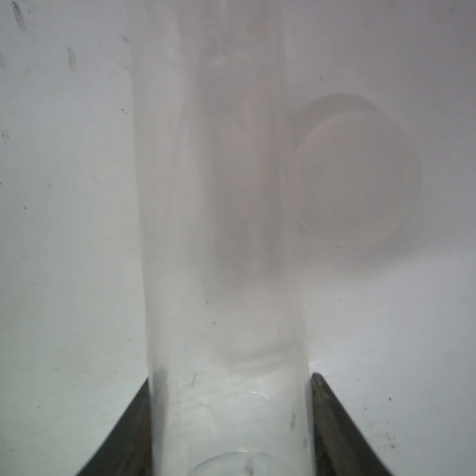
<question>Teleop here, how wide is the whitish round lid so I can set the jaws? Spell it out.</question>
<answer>six centimetres</answer>
